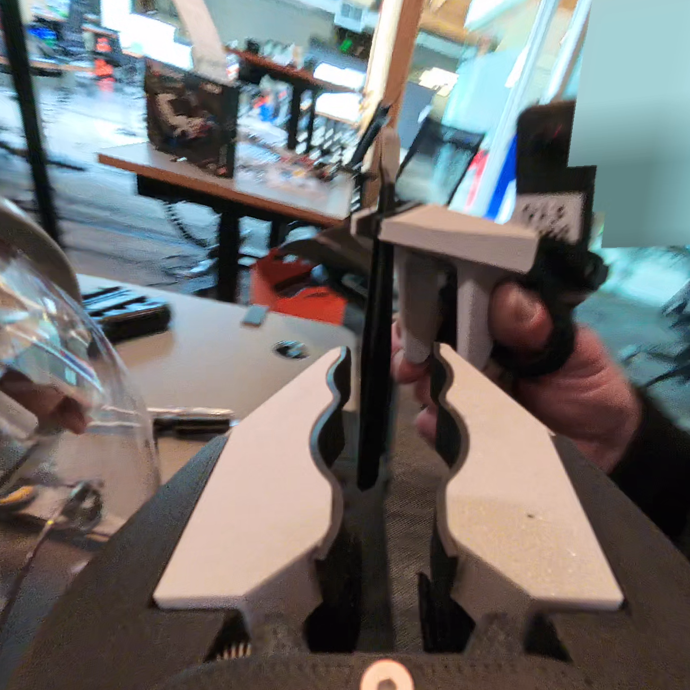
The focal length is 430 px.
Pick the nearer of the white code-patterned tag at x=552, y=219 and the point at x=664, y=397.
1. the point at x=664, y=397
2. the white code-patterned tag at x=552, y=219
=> 2
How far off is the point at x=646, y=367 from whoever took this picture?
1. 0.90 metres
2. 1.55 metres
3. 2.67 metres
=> 3
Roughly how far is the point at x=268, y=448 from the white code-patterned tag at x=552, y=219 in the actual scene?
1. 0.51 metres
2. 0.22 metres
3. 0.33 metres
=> 2
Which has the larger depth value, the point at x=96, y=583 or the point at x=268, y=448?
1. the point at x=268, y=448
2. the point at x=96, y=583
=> 1
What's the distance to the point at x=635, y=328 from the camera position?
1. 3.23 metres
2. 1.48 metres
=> 1
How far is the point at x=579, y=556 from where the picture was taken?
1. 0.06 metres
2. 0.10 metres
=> 1
